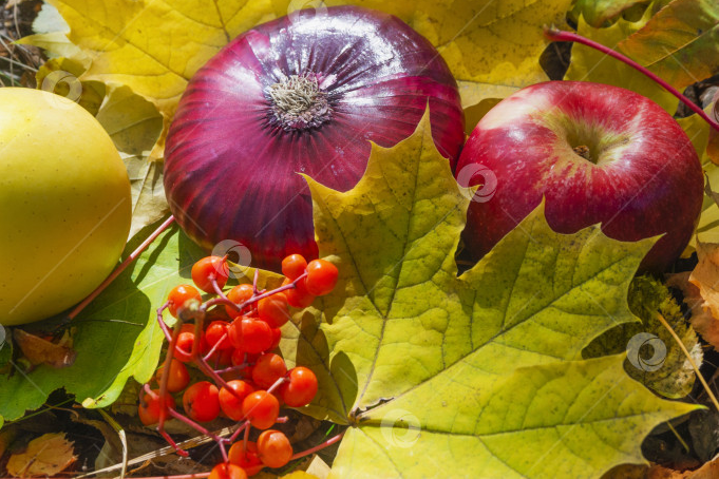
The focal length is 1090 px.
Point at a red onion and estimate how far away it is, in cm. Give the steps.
Position in the image: (299, 122)
Edges: (172, 207), (426, 40)
Size in pixels = √((426 - 172)² + (207 - 40)²) = 304 px
True size ≈ 9.4 cm
Distance from the camera = focal length × true size / size in pixels = 1090 × 9.4 / 304 = 33.7 cm
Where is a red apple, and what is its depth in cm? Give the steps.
Position in the image: (583, 168)
Edges: (460, 155), (703, 183)
Size in pixels = √((703 - 460)² + (183 - 155)²) = 245 px
True size ≈ 7.4 cm
Distance from the camera = focal length × true size / size in pixels = 1090 × 7.4 / 245 = 32.9 cm
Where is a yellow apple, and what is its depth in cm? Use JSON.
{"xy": [7, 202], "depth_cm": 31.3}
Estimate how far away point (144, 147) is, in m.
0.378
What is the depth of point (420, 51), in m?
0.346
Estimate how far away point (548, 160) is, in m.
0.323
